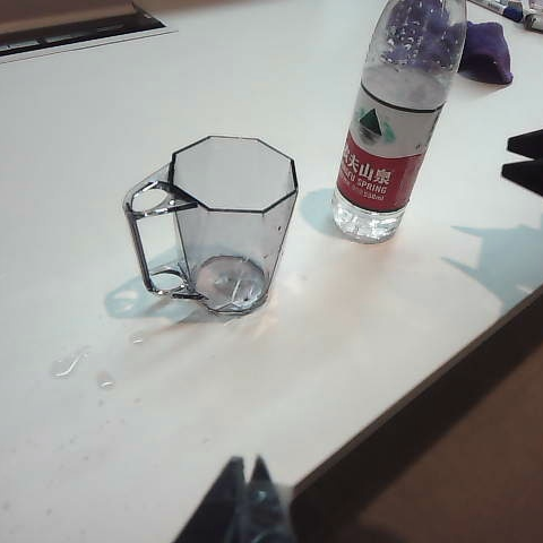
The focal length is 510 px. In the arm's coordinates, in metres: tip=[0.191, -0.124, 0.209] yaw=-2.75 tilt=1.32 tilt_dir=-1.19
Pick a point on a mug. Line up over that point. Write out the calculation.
Mug: at (227, 187)
Going straight down, the gripper lands: below the image
Gap right in the image ~ -0.034 m
Gap up in the image ~ 0.254 m
Image right, in the arm's axes = (cos(yaw), sin(yaw)) = (cos(-2.75), sin(-2.75)) = (-0.924, -0.382)
Image up, in the arm's axes = (-sin(yaw), cos(yaw)) = (0.382, -0.924)
Move = gap right * image right + gap up * image up = -0.034 * (-0.924, -0.382) + 0.254 * (0.382, -0.924) = (0.128, -0.222) m
Goal = tip + move = (0.191, -0.124) + (0.128, -0.222) = (0.319, -0.346) m
Length of the move = sqrt(0.128**2 + (-0.222)**2) = 0.256 m
Lined up before the move (within 0.02 m)? 0.256 >= 0.02, so no
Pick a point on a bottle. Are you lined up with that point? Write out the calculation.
Bottle: at (416, 45)
Going straight down, the gripper lands: below the image
Gap right in the image ~ 0.081 m
Gap up in the image ~ 0.291 m
Image right, in the arm's axes = (cos(yaw), sin(yaw)) = (cos(-2.75), sin(-2.75)) = (-0.924, -0.382)
Image up, in the arm's axes = (-sin(yaw), cos(yaw)) = (0.382, -0.924)
Move = gap right * image right + gap up * image up = 0.081 * (-0.924, -0.382) + 0.291 * (0.382, -0.924) = (0.036, -0.300) m
Goal = tip + move = (0.191, -0.124) + (0.036, -0.300) = (0.227, -0.424) m
Length of the move = sqrt(0.036**2 + (-0.300)**2) = 0.302 m
Lined up (within 0.02 m)? 0.302 >= 0.02, so no
